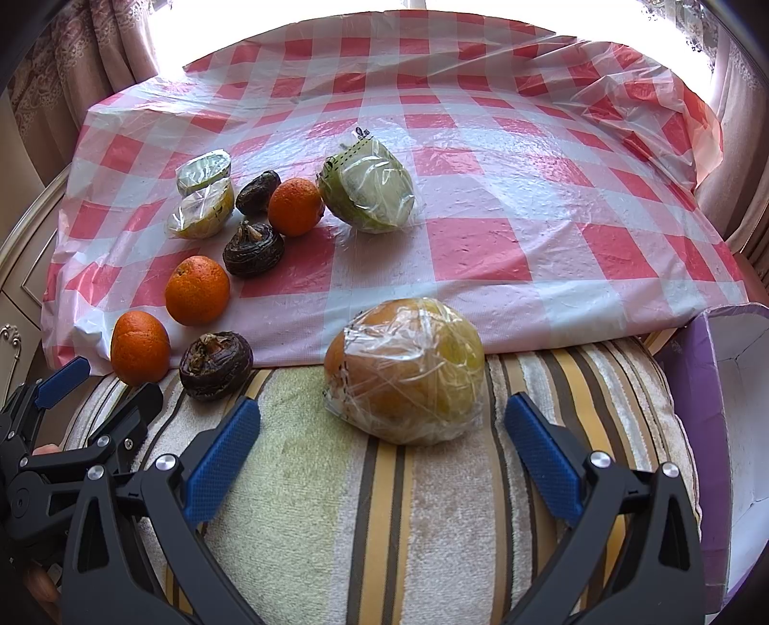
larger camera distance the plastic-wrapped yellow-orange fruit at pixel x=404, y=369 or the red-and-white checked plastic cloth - the red-and-white checked plastic cloth
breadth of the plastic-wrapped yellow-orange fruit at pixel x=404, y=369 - 55mm
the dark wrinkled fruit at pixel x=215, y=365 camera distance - 113mm
